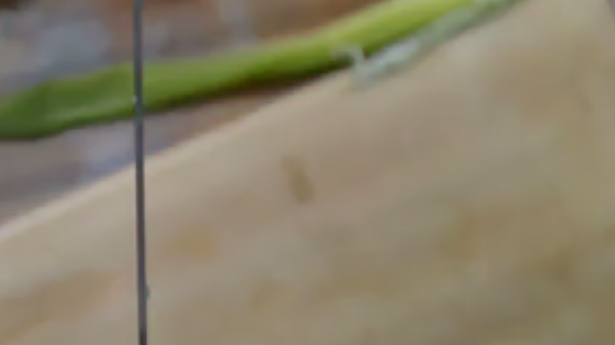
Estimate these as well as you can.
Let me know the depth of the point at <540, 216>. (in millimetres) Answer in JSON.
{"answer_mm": 392}
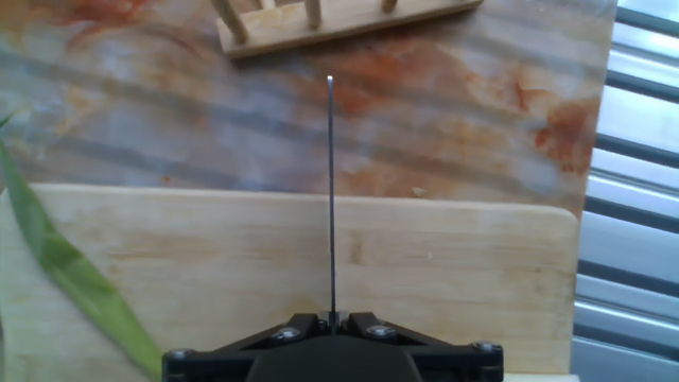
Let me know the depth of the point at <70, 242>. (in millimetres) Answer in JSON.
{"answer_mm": 270}
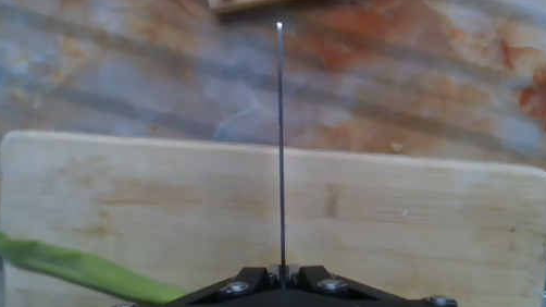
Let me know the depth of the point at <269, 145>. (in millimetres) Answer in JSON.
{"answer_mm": 311}
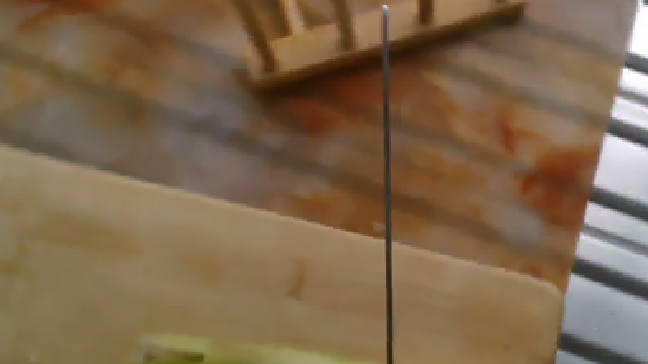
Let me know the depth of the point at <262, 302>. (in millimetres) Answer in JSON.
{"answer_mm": 374}
